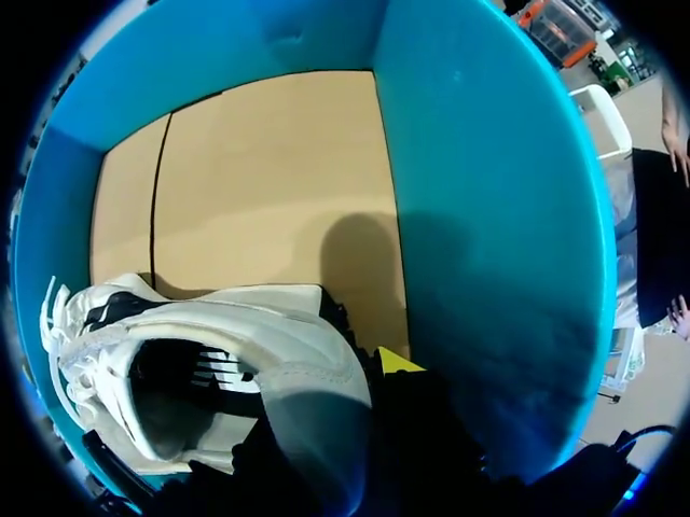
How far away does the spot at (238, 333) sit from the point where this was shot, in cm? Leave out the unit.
7.2
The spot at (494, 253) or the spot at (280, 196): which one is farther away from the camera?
spot at (280, 196)
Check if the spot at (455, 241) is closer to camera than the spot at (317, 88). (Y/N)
Y
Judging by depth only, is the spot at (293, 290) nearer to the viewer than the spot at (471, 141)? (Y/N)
N
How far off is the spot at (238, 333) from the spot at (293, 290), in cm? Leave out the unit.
6.7
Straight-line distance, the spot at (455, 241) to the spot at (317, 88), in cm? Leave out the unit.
17.4
